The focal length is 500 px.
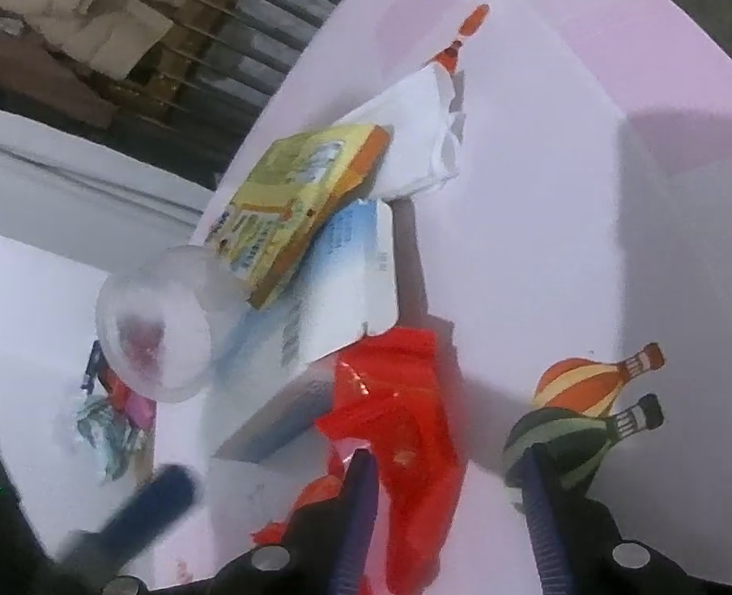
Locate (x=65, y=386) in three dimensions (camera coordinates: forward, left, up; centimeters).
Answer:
(142.6, 100.9, -26.2)

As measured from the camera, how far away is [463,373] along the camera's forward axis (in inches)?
6.91

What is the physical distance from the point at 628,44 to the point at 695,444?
0.15 m

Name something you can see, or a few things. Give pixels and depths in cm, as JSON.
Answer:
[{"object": "yellow carton", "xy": [291, 206], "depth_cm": 25.0}]

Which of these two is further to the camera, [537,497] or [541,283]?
[541,283]

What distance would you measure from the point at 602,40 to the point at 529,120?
0.155 ft

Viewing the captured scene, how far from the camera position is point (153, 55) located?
2.10 m

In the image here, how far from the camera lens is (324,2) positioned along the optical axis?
2157 mm

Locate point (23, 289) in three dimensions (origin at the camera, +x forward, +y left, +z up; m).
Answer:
(1.281, 1.063, 0.050)

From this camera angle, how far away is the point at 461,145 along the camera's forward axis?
0.725 ft

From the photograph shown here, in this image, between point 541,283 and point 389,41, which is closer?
point 541,283

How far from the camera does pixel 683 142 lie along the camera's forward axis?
127 mm

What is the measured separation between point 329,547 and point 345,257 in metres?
0.14

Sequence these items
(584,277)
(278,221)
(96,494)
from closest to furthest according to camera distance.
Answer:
(584,277) → (278,221) → (96,494)

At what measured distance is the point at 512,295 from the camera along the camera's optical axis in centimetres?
16.8

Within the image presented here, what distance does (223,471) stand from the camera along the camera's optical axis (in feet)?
1.16

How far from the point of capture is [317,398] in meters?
0.23

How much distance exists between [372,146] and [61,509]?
1579mm
